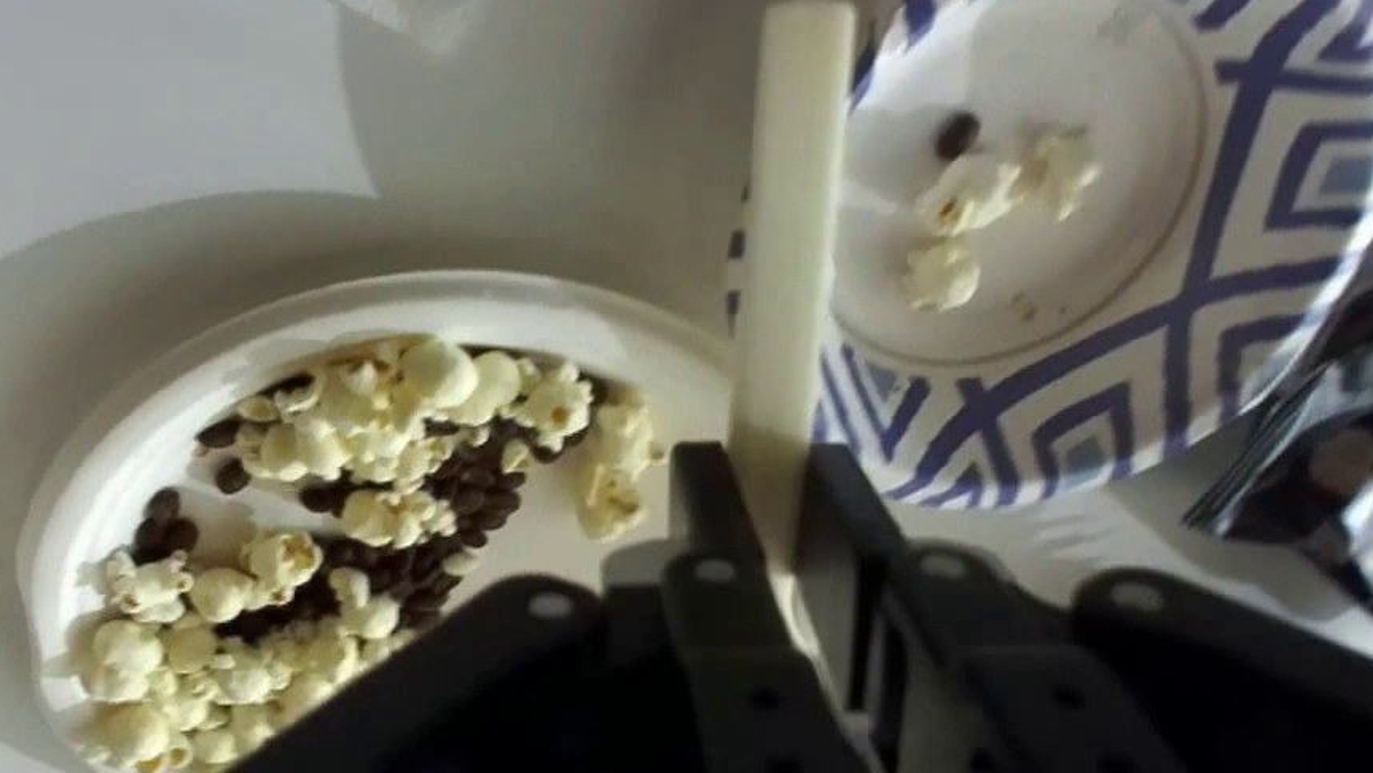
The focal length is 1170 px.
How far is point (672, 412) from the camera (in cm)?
29.6
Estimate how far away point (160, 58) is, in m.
0.24
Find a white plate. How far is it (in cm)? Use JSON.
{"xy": [524, 311], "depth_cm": 26.4}
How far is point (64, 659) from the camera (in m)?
0.30
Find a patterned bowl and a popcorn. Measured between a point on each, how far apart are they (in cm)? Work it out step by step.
Patterned bowl: at (1155, 8), depth: about 26.0 cm
Popcorn: at (142, 587), depth: about 29.8 cm
Difference across the image: about 27.5 cm
Depth difference = 29.8 - 26.0 = 3.8 cm
Total distance = sqrt(difference across the image^2 + depth difference^2) = sqrt(27.5^2 + 3.8^2) = 27.8 cm
